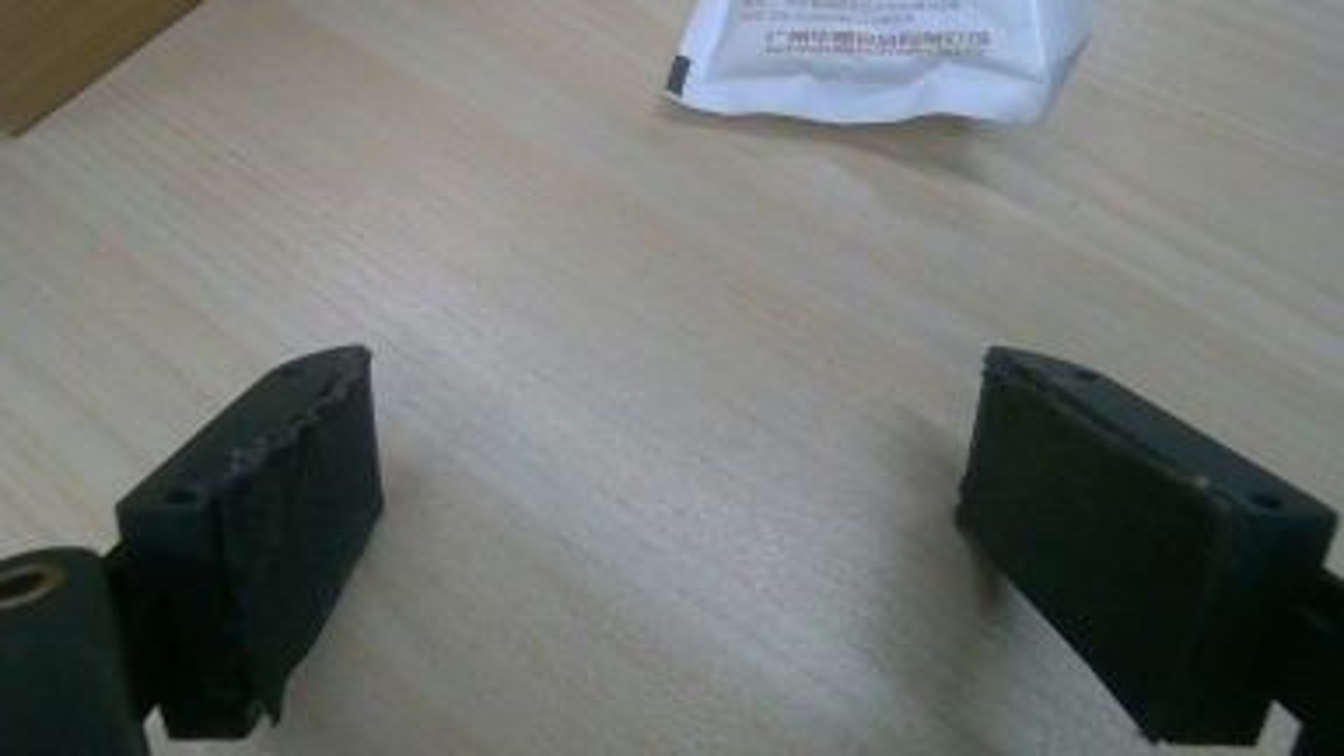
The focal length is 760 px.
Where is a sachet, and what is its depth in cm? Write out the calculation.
Pixel: (883, 12)
Endpoints: (691, 21), (1090, 21)
Apparent size = 1090 − 691 = 399 px
Physical size ≈ 6.5 cm
Distance from the camera = focal length × physical size ÷ apparent size = 760 × 6.5 ÷ 399 = 12.4 cm
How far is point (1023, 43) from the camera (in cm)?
12.2
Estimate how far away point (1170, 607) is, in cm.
6.3
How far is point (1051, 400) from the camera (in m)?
0.075
